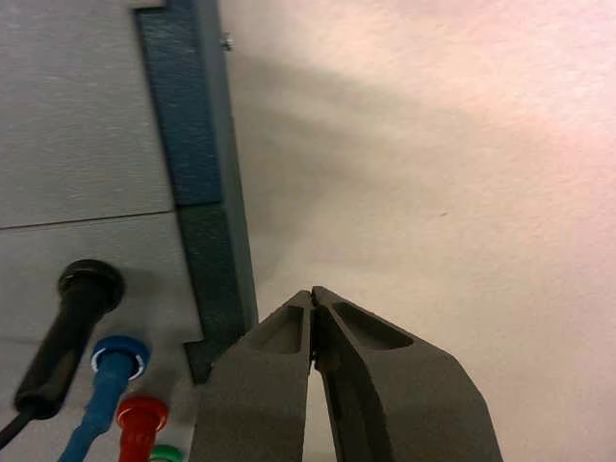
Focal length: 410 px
Question: i need the depth for the point at (x=431, y=161)
Give it in centimeters.
Answer: Close to 18.5 cm.

Question: How far is the point at (x=299, y=66) from me, looking through this camera? Give it in centimeters.
Answer: Roughly 15.6 cm.

Question: So how far away from us is the point at (x=441, y=287) in this picture? Give it in centimeters.
Answer: The camera is 22.3 cm from the point at (x=441, y=287).

Question: What's the range from the camera to the point at (x=514, y=399)? Give it in centimeters.
Answer: Looks like 28.5 cm.

